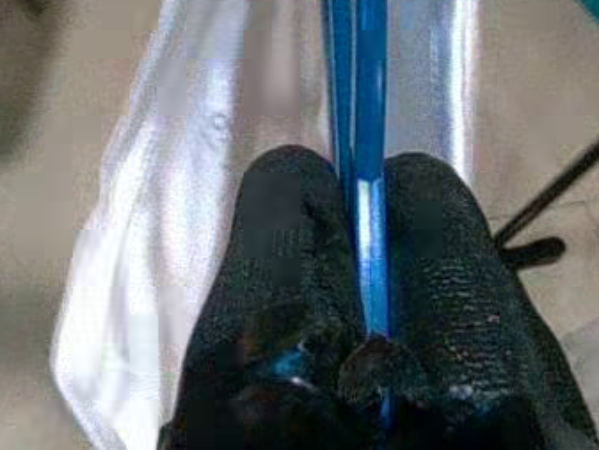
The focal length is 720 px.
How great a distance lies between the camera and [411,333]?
6.6 cm

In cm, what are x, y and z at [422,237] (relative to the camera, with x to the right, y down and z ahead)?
(1.3, 0.1, 7.4)

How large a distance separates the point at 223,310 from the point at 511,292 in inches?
1.08

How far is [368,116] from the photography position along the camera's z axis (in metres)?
0.080

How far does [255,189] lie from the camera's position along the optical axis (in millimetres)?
80

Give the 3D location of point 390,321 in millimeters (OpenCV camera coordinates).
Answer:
(9, 9, 71)

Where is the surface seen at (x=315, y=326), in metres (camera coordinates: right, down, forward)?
(0.001, 0.008, 0.061)

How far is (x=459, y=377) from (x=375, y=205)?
0.023m

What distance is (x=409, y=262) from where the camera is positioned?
7.2 centimetres

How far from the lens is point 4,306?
0.925 meters

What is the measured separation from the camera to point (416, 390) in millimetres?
62

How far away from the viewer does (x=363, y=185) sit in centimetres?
7.9

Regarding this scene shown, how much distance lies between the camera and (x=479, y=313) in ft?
0.215

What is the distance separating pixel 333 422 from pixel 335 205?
2.5 cm

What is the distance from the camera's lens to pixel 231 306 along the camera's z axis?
0.067 metres
